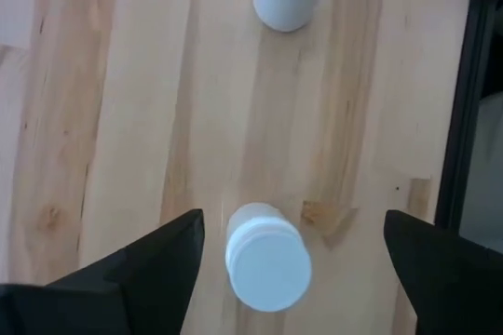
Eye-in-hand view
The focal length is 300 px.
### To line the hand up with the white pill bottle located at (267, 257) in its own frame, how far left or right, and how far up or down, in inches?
left by 0.4; down by 1.1

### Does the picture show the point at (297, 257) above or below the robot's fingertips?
below

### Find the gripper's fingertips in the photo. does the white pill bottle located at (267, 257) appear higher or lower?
lower

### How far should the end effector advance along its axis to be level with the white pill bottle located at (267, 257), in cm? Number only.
1.6

